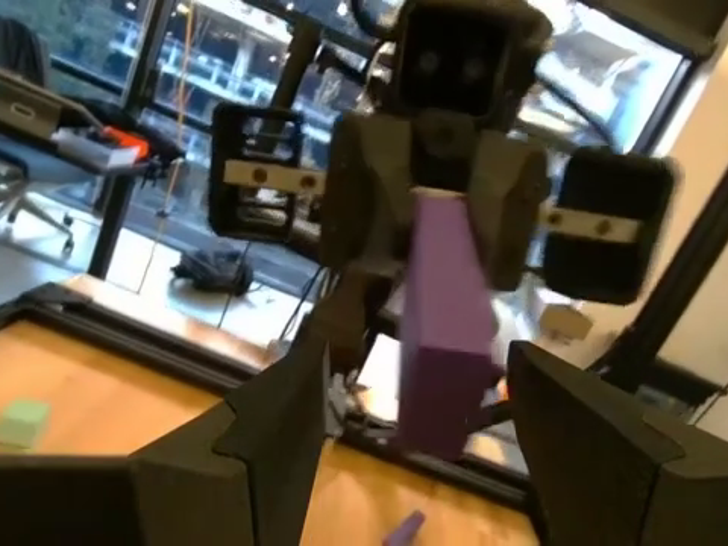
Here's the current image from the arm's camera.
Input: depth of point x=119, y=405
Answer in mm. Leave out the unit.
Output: 546
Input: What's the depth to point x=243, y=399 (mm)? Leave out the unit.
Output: 76
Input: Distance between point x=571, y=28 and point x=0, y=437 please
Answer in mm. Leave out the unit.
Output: 3617
